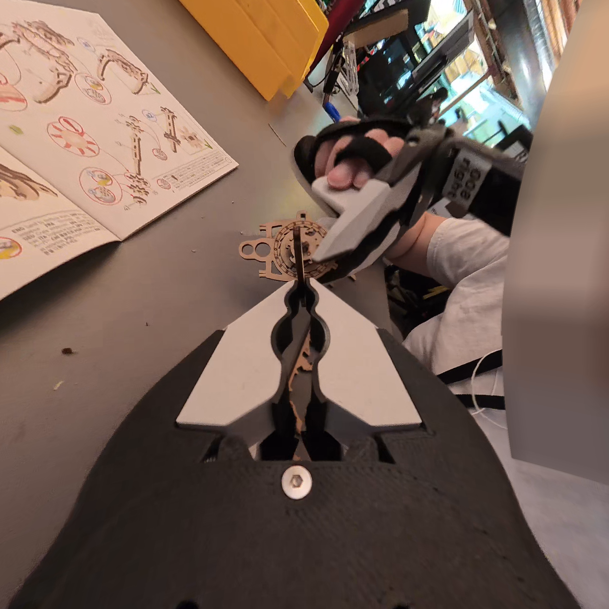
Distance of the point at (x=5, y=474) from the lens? 8.4 cm.
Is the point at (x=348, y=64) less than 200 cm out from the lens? Yes.
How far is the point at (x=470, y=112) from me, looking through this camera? 496.6 cm.
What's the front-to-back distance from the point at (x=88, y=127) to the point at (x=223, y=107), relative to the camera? 12.4 cm.
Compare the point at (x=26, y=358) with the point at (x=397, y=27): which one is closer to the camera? The point at (x=26, y=358).
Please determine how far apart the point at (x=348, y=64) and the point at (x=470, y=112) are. 568.4 cm.
